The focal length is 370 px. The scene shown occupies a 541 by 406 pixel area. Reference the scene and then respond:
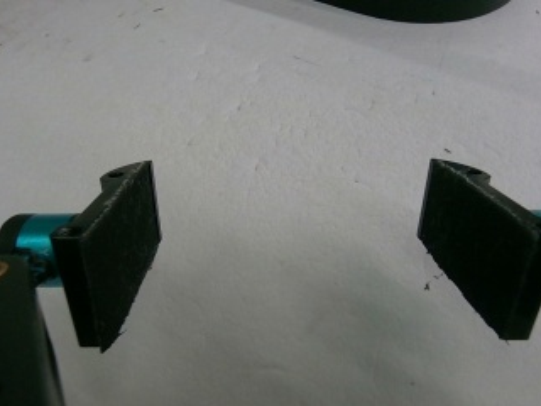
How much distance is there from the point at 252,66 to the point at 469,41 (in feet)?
0.366

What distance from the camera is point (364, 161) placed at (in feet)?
0.464

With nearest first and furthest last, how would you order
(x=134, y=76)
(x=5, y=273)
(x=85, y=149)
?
(x=5, y=273) → (x=85, y=149) → (x=134, y=76)

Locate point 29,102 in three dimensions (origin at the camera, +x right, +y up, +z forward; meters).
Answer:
(-0.103, 0.043, 0.154)

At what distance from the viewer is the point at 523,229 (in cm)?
6.9

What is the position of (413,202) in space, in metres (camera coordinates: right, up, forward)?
(0.051, 0.000, 0.132)

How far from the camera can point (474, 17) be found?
19.9 cm

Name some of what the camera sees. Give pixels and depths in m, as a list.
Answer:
- white mat (266, 127): 0.150 m

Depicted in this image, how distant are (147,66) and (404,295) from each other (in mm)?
145

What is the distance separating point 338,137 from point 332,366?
3.37 inches

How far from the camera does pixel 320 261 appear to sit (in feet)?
0.386

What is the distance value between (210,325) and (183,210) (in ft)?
0.134

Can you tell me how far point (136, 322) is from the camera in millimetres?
105

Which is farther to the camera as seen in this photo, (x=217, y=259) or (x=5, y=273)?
(x=217, y=259)

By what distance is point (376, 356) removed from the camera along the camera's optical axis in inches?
4.03

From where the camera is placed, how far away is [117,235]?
0.076m

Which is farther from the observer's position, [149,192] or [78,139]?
[78,139]

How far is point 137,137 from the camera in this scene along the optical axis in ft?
0.474
